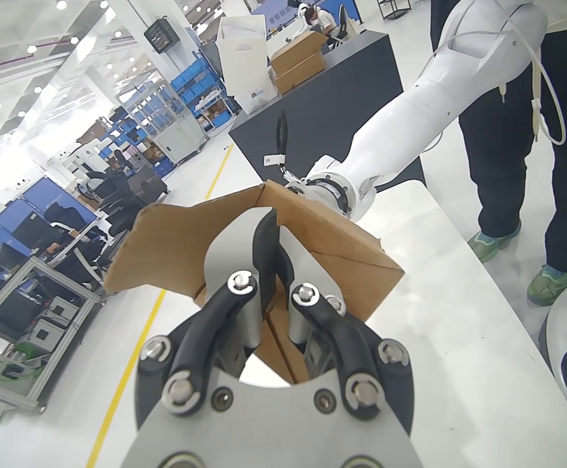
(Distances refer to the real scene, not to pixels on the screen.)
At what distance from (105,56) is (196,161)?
14.138ft

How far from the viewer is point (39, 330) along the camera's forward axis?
2.11 metres

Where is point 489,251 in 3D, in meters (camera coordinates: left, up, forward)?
(-0.880, -0.075, 1.029)

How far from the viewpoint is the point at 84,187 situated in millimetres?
3969

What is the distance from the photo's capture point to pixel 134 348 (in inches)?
72.73

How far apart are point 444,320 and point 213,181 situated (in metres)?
3.65

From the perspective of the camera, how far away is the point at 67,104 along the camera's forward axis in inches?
229.95

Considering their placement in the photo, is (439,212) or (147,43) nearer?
(439,212)

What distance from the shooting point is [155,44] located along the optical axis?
5.71 meters

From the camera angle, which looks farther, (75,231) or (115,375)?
(75,231)

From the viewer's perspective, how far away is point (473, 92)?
1.086 ft

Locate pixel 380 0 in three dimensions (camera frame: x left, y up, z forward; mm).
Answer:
(-2228, 5314, 5173)

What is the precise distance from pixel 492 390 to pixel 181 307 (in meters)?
1.97

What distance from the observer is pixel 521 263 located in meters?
0.96

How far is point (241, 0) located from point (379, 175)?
8.29m

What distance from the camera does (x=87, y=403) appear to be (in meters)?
1.69

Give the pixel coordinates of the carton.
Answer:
(342,258)

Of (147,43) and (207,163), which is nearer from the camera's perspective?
(207,163)
